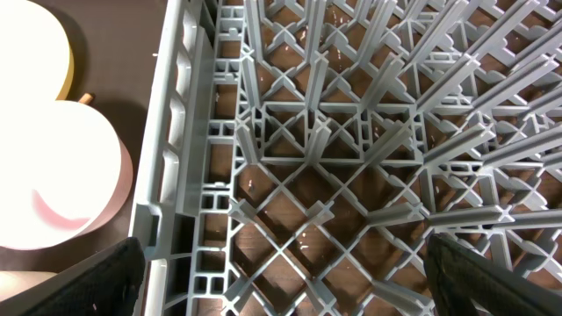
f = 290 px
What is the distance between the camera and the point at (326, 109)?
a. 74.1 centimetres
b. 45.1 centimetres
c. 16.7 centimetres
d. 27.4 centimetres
d
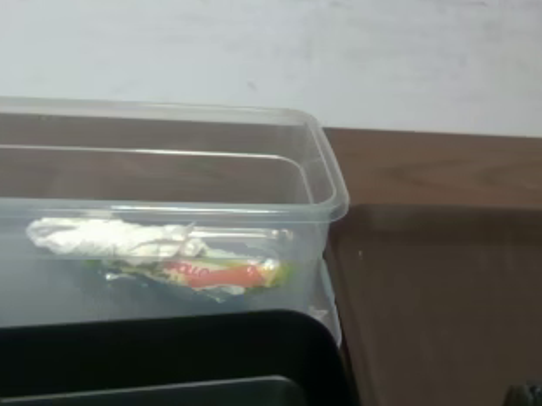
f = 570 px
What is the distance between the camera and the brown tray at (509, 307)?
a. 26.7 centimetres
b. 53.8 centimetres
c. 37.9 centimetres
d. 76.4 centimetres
c
